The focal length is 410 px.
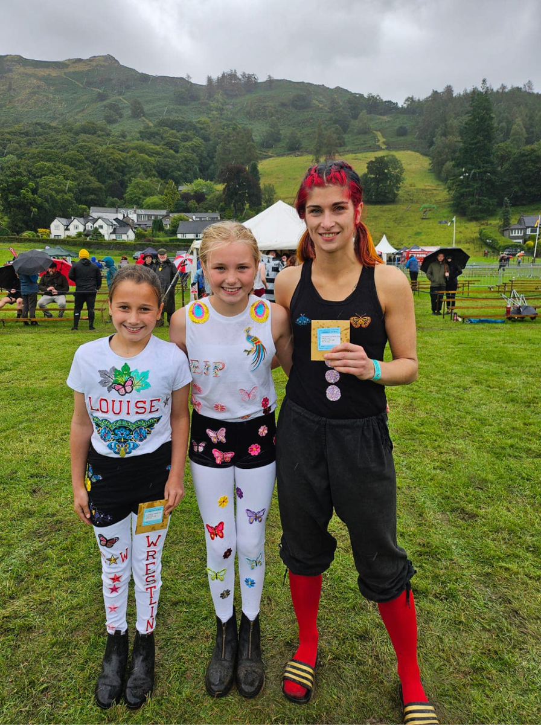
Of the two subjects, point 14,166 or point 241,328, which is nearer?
point 241,328

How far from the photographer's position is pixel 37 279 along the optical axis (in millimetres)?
12406

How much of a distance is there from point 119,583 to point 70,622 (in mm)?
742

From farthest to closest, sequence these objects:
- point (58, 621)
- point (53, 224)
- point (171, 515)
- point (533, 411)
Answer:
point (53, 224), point (533, 411), point (171, 515), point (58, 621)

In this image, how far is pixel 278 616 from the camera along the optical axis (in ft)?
8.03

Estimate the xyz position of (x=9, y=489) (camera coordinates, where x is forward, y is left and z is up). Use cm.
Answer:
(377, 239, -116)

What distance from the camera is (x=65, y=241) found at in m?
54.4

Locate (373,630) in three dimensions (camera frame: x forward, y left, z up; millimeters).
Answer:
(2340, -583, -1517)

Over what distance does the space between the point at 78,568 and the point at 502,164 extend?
94.5 meters

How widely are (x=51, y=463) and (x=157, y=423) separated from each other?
3038 millimetres

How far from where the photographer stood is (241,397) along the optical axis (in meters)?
1.89

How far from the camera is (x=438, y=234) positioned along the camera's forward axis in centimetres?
6091

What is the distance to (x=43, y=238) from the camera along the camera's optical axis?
55688 millimetres

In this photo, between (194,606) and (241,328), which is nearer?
(241,328)

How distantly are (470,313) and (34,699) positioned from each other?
14889mm

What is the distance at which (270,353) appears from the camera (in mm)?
1912

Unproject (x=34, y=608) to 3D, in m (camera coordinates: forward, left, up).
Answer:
(2.49, 1.43, -1.49)

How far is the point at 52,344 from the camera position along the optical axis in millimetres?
9797

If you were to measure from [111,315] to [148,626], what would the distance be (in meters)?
1.56

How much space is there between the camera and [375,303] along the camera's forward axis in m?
1.71

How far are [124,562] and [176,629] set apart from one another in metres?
0.69

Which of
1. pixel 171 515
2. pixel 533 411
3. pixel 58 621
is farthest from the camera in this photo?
pixel 533 411
